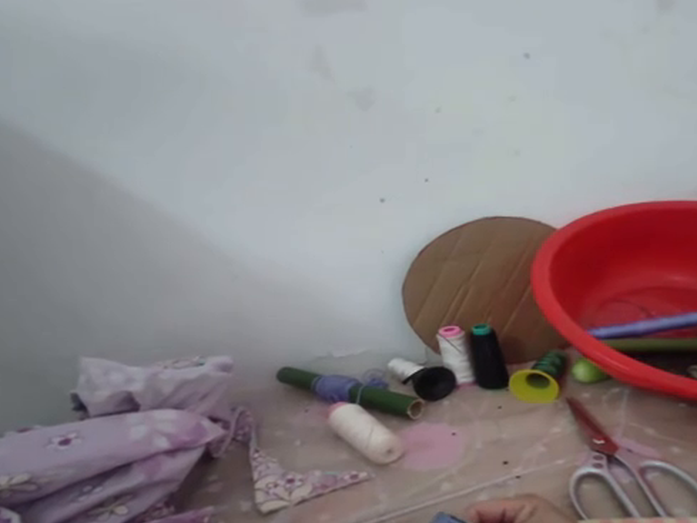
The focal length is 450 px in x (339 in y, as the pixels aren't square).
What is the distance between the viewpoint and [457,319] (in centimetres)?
61.5

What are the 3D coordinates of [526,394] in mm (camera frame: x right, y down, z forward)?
(220, 218, 501)

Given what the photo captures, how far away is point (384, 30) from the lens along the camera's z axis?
2.881 feet

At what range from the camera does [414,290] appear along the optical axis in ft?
2.016

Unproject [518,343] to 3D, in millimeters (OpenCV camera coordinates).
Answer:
(256, 162, 625)

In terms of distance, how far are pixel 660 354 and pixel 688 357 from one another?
0.105ft

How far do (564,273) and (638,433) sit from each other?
0.258 m

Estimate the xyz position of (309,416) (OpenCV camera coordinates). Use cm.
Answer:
(-5.5, 29.2, 60.3)

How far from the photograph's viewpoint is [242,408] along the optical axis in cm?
63.9

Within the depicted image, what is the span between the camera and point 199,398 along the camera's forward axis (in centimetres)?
50.8

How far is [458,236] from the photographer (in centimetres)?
60.7

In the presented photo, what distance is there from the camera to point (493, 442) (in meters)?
0.436

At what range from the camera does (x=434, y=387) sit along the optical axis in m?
0.580

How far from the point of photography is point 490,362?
554 millimetres

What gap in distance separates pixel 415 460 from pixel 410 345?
11.23 inches
